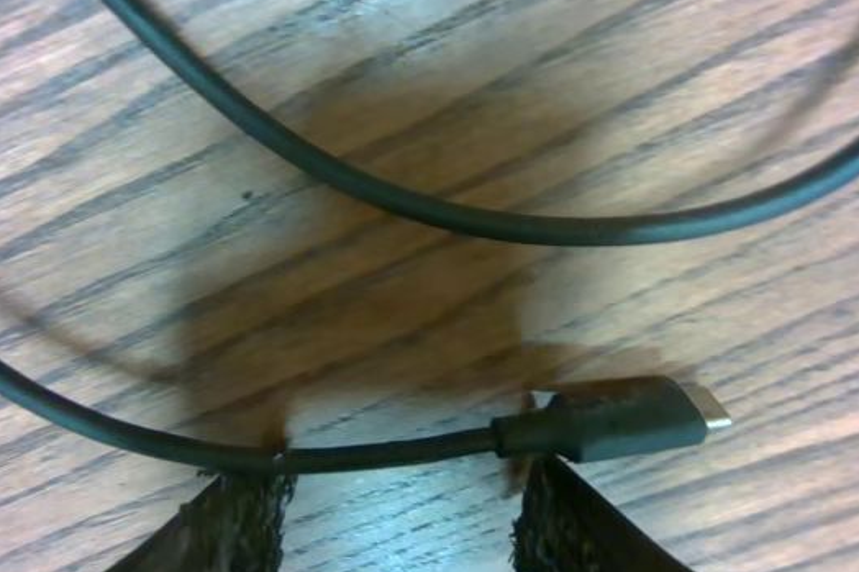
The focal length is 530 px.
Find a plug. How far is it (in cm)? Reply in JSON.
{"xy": [636, 415], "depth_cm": 8.9}
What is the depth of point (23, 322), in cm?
8.7
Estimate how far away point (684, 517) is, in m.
0.105
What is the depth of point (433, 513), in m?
0.101
